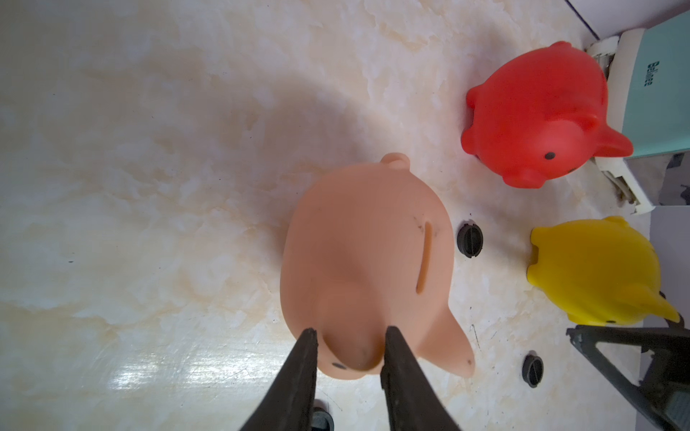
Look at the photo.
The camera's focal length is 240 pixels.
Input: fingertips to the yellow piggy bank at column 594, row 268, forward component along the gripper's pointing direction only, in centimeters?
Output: 14.0 centimeters.
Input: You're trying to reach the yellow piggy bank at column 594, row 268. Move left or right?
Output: Right.
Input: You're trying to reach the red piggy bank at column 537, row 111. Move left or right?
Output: Right.
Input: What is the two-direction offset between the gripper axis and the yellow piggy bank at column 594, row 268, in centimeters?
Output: Right: 26.4 centimeters, down: 8.5 centimeters.
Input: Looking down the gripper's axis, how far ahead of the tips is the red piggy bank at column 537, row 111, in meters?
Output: 0.146 meters.
